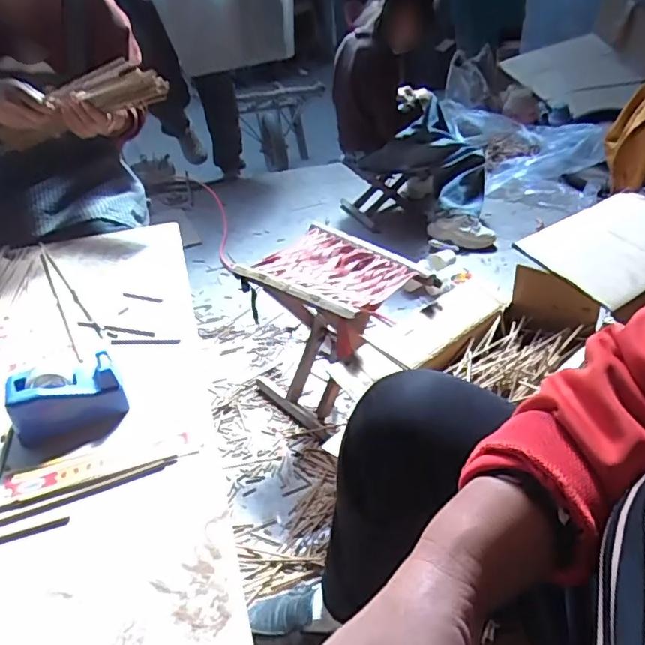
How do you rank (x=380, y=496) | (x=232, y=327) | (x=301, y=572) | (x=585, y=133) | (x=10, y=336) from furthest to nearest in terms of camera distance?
(x=585, y=133) → (x=232, y=327) → (x=301, y=572) → (x=10, y=336) → (x=380, y=496)

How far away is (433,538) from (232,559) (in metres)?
0.170

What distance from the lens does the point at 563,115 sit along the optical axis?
7.047ft

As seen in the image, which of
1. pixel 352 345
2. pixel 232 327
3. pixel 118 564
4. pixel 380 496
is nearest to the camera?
pixel 118 564

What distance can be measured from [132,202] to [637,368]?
1.016 metres

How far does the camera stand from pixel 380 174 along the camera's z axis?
5.905 feet

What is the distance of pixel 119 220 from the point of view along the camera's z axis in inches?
39.60

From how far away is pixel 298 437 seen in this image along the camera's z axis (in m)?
1.064

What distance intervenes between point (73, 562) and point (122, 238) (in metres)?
0.593

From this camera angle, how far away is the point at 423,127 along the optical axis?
179.6 centimetres

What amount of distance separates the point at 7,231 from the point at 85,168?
220mm

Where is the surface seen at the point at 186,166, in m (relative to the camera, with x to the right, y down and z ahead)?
(-0.678, -0.779, 2.684)

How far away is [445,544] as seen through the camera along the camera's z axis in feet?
0.906

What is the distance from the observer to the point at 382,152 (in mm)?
1680

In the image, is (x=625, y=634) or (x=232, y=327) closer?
(x=625, y=634)

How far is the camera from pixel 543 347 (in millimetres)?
918

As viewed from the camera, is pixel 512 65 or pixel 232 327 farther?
pixel 512 65

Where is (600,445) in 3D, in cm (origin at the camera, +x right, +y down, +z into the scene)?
(15.0, 6.7, 29.2)

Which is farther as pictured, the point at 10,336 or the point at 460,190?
the point at 460,190

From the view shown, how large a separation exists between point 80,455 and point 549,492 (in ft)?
1.277

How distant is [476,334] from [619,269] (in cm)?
30.6

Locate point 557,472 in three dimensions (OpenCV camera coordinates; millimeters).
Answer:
(123, 78, 282)

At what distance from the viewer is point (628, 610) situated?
0.216m
